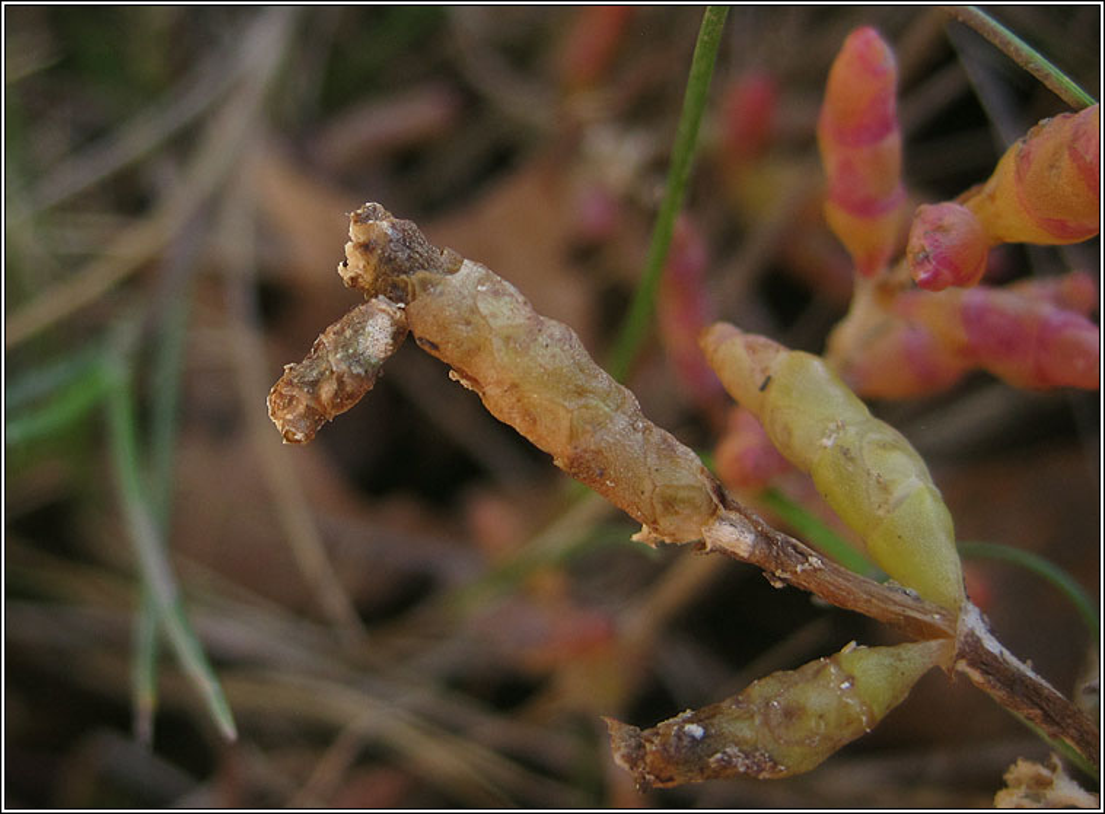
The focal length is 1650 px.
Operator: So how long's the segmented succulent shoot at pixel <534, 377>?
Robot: around 0.016 meters
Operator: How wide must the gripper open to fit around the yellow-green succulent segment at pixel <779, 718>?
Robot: around 0.004 meters
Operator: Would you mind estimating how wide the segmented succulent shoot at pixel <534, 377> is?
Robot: around 0.004 meters
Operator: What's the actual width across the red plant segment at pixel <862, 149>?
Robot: around 0.003 meters
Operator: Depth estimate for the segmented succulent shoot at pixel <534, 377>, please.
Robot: around 0.057 meters
